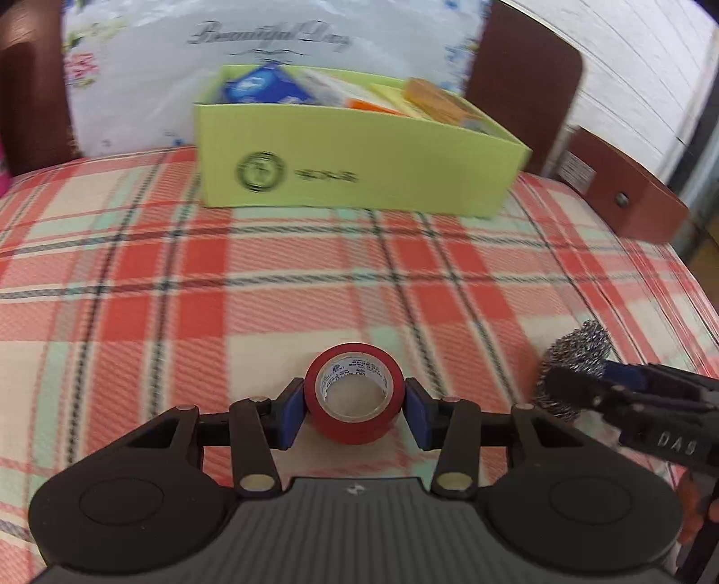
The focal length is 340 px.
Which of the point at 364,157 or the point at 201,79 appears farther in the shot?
the point at 201,79

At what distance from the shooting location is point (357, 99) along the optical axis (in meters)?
0.214

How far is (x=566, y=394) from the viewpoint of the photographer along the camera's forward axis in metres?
0.158

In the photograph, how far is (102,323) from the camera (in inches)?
6.31

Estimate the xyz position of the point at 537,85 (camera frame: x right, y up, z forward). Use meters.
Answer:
(0.261, 0.313, 0.349)

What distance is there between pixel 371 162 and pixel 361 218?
0.156ft

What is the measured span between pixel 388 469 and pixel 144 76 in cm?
41.5

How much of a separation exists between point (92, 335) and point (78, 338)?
0.011m

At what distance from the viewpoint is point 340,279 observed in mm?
220

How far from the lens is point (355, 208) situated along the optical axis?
274 millimetres

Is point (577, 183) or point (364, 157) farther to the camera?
point (577, 183)

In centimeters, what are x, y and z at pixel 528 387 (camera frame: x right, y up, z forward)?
(11.4, -5.5, 19.5)

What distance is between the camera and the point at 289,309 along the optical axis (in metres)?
0.196

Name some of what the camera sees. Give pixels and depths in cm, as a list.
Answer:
- red tape roll (353, 395): 15.6 cm
- lime-green cardboard box (351, 161): 23.7 cm
- plaid bedspread (179, 279): 19.3 cm

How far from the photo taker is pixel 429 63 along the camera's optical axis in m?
0.314

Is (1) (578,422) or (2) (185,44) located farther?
(2) (185,44)

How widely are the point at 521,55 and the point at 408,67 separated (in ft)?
0.558

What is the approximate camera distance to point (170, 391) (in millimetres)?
149
